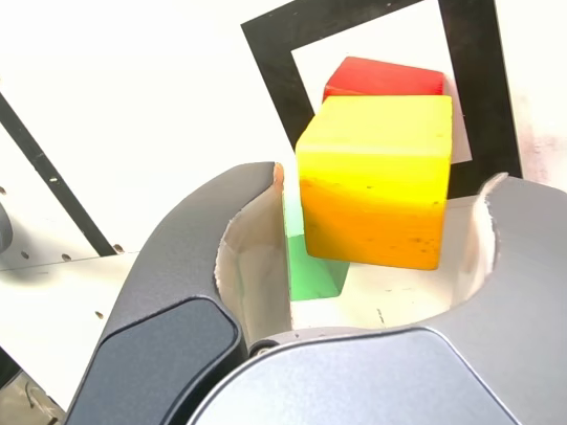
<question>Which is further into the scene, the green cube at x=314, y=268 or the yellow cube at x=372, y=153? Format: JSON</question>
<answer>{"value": "green cube"}</answer>
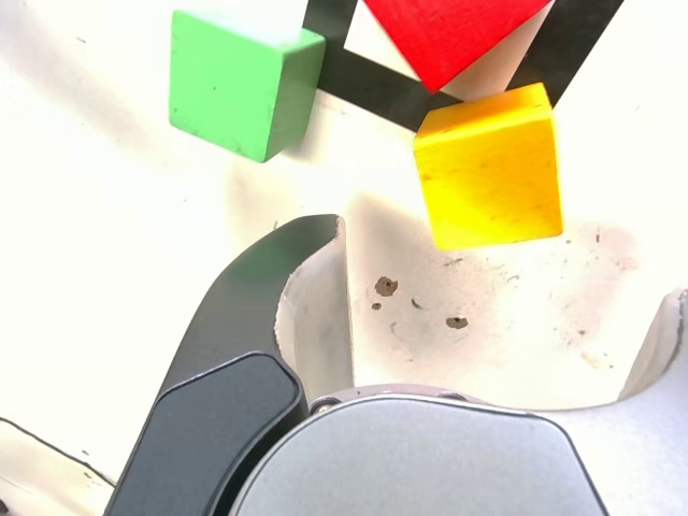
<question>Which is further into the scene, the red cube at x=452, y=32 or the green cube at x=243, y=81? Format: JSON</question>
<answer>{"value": "green cube"}</answer>
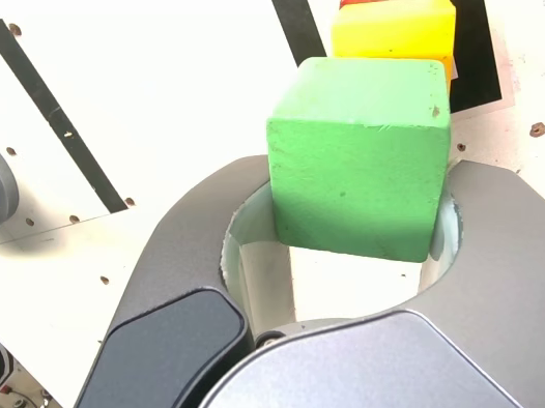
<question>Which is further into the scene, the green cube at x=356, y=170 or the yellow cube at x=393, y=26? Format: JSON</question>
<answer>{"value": "yellow cube"}</answer>
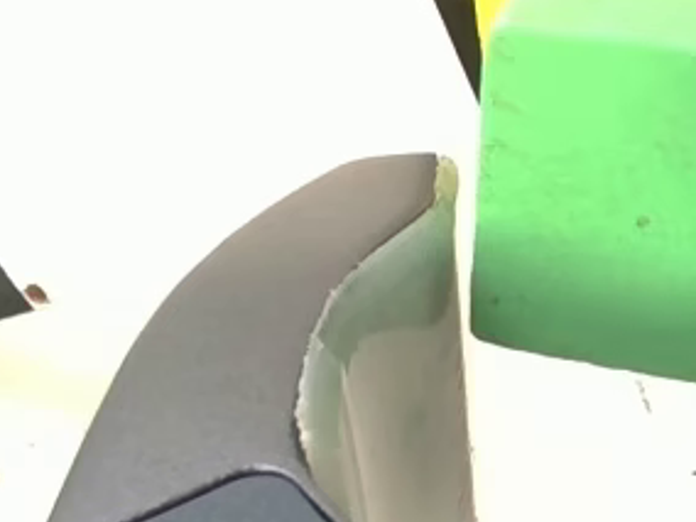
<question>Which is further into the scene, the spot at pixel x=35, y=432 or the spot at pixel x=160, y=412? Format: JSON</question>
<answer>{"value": "spot at pixel x=35, y=432"}</answer>
